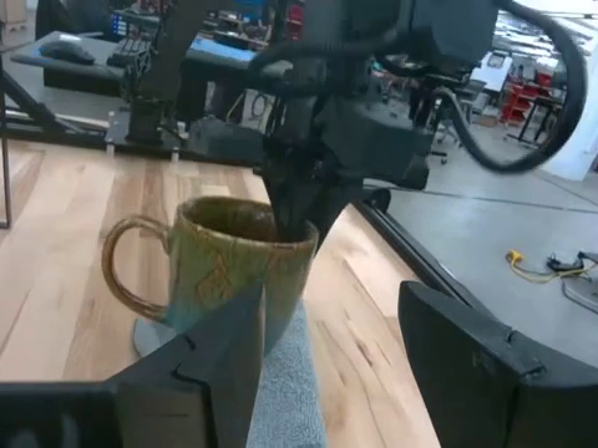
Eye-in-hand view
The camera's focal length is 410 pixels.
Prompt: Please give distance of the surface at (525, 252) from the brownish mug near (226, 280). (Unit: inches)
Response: Around 136.8 inches

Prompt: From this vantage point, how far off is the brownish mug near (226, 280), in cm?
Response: Around 25.2 centimetres

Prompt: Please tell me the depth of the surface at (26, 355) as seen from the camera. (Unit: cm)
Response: Around 29.7 centimetres

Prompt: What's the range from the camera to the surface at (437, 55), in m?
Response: Around 0.218 metres

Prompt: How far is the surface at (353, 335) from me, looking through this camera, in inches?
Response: Around 16.0 inches

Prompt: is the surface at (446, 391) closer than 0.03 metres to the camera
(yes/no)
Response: No

